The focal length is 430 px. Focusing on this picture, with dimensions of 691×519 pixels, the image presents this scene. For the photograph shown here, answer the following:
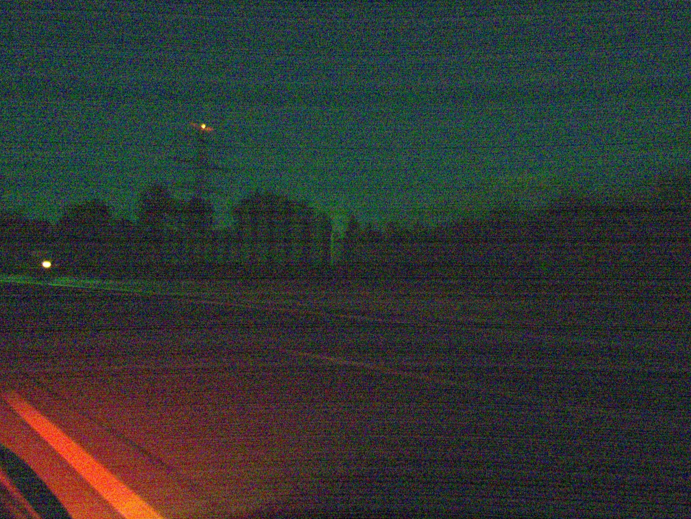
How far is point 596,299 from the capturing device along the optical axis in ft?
26.9

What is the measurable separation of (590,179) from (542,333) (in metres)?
26.8

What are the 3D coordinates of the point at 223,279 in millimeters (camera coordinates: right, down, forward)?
(-4895, 766, 17601)

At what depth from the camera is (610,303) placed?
316 inches

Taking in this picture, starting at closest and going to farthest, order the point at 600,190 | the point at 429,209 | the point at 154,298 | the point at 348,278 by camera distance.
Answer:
1. the point at 348,278
2. the point at 154,298
3. the point at 600,190
4. the point at 429,209

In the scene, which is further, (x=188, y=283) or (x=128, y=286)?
(x=128, y=286)

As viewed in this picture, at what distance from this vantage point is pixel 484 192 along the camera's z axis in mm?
33590

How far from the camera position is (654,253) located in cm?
2640

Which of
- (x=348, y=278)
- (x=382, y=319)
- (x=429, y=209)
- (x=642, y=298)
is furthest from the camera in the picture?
(x=429, y=209)

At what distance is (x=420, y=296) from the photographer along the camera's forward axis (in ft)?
36.2

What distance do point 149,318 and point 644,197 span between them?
1214 inches

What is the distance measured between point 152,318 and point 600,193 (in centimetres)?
2947

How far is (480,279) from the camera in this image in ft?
33.5

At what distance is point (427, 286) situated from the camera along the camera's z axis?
10917 mm

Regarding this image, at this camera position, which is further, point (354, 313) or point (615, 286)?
point (354, 313)

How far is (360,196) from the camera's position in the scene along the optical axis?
131 feet

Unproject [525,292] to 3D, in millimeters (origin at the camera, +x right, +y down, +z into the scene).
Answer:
(3911, 694, 9155)

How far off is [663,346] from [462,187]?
29083 mm

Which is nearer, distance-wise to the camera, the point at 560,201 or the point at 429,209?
the point at 560,201

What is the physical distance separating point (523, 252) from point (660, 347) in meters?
26.3

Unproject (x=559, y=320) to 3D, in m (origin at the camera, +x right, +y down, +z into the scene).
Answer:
(4.33, 1.19, 8.52)

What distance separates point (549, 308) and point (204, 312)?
9.33 meters

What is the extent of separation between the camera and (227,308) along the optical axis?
1352 cm
